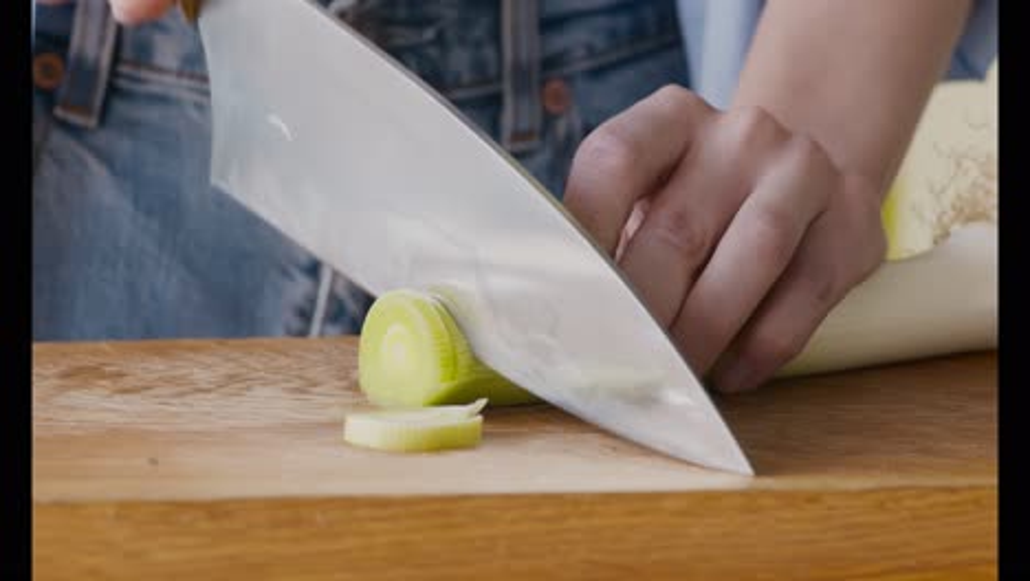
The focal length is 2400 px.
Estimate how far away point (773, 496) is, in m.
0.615
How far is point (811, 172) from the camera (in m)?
0.730
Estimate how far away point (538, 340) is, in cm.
68.9
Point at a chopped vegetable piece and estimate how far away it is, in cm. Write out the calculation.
Pixel: (417, 428)
Edge pixels: (344, 432), (480, 425)
Apparent size = sqrt((480 - 344)^2 + (432 - 425)^2) = 136 px
Real size: about 3.7 cm
Depth = focal length * real size / apparent size = 2400 * 3.7 / 136 = 65.3 cm
